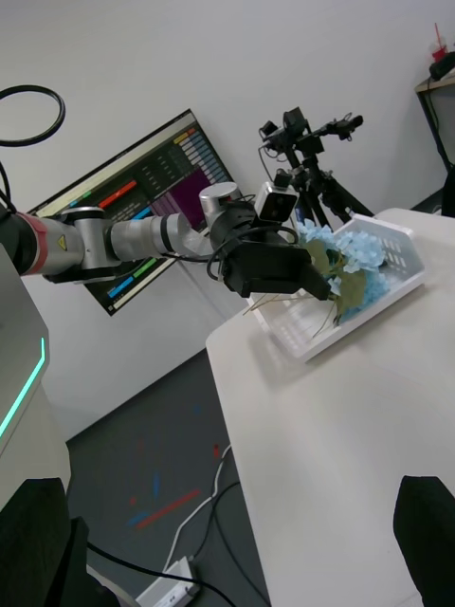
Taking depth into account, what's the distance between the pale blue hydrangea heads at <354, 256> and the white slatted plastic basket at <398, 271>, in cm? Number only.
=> 19.3
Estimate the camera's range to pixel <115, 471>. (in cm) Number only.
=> 231.2
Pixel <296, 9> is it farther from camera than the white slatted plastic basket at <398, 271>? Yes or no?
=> Yes.
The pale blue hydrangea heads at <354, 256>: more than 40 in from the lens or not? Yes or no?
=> No.
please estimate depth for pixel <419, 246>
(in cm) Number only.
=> 75.7
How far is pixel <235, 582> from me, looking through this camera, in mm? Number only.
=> 1320
